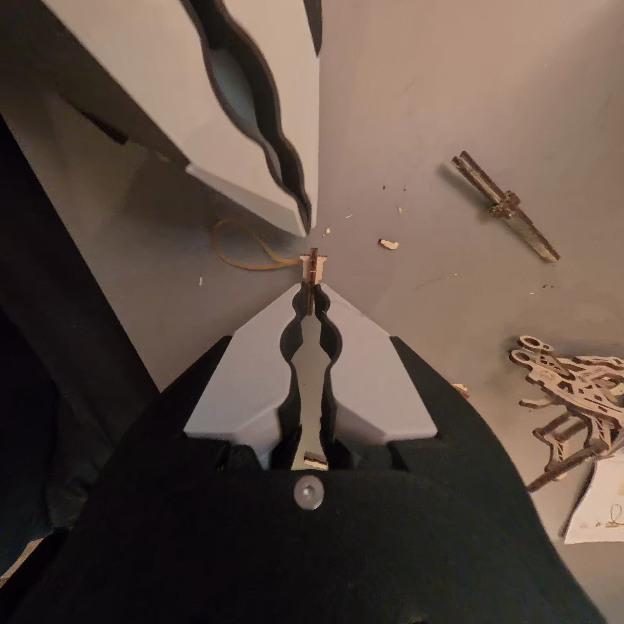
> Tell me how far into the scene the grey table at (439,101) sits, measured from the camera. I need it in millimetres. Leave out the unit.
140
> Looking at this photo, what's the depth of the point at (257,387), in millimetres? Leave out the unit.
75
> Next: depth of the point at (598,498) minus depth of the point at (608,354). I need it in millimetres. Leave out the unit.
33
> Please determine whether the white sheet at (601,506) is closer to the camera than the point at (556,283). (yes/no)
no
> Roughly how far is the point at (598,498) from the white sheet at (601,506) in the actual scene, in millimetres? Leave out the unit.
11
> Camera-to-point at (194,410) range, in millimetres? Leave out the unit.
68
